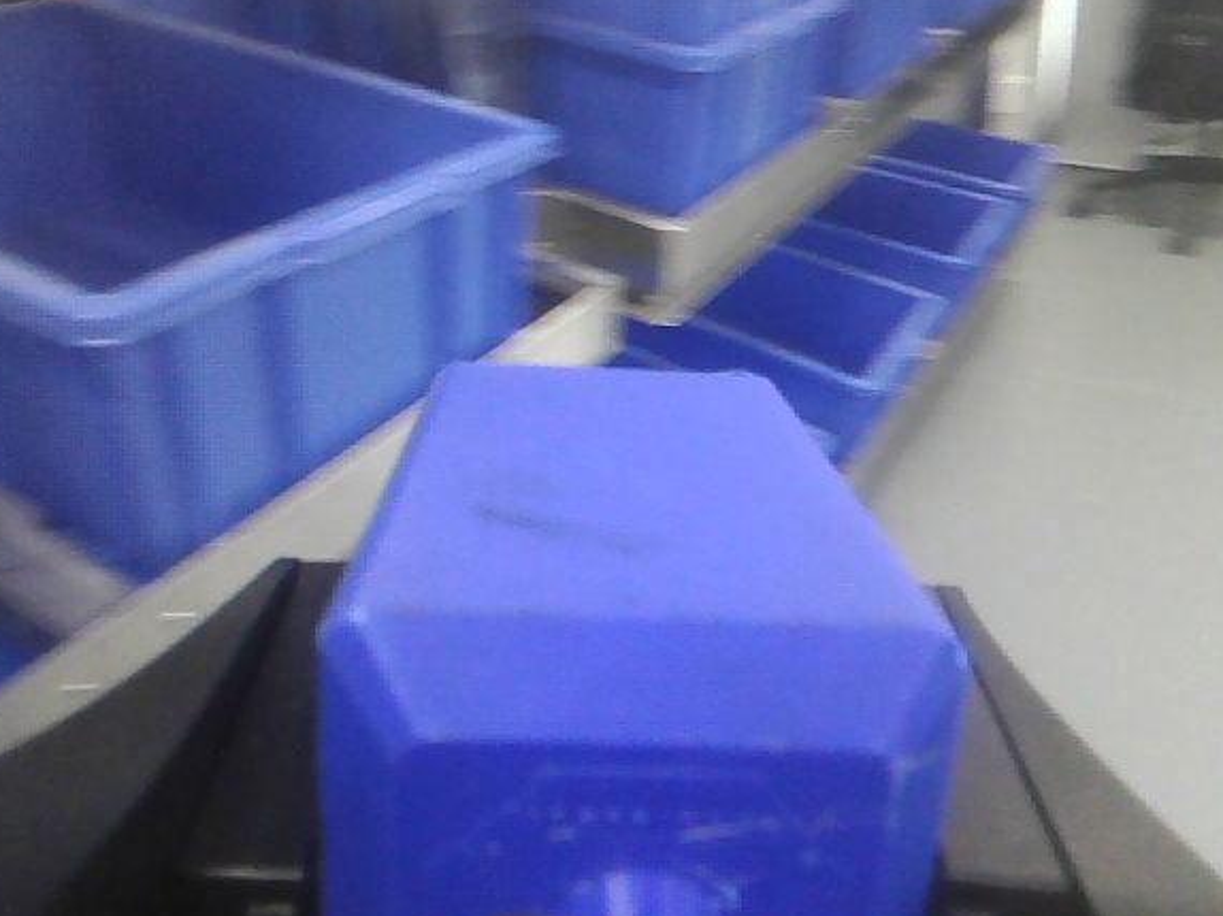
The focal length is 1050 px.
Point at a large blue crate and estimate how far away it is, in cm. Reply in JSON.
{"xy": [642, 682], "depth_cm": 7.4}
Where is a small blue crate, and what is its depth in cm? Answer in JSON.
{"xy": [836, 335], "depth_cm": 179.3}
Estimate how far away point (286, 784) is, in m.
0.086
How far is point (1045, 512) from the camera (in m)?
1.846
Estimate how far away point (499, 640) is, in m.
0.076
